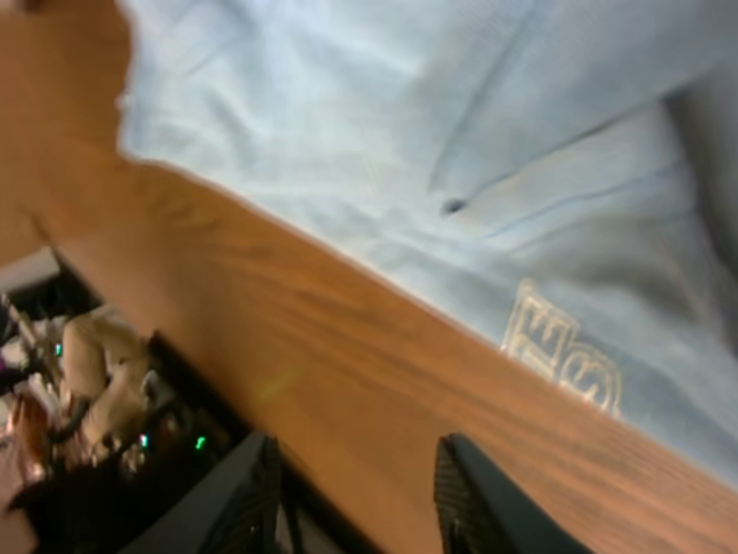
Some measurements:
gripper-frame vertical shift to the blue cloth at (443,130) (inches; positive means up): +2
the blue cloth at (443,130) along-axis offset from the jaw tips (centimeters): 8
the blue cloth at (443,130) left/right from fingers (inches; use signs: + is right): +1
